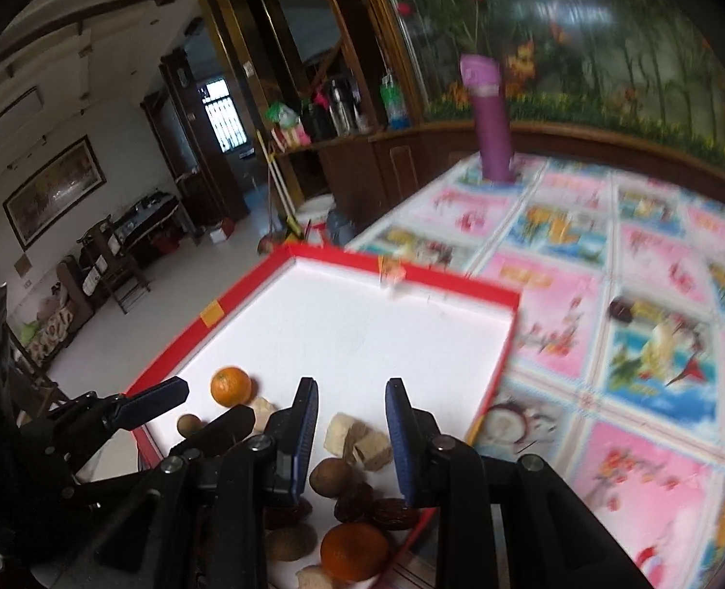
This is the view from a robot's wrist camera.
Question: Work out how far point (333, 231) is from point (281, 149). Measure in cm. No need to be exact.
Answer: ~74 cm

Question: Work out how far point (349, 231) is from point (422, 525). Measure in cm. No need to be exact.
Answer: ~163 cm

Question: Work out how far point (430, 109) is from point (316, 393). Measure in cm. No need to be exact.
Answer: ~152 cm

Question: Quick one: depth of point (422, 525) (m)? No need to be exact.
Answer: ~0.10 m

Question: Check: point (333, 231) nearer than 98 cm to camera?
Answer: No

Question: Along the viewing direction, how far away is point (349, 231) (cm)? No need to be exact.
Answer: ~167 cm

